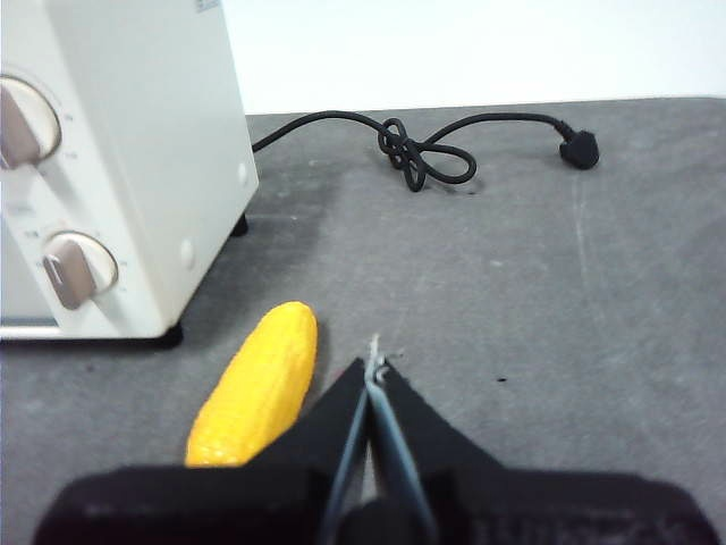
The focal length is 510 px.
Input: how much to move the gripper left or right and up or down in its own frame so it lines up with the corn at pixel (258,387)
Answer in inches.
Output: Shift 2.1 inches to the left and 2.6 inches down.
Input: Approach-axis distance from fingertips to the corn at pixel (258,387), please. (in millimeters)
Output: It's 90 millimeters.
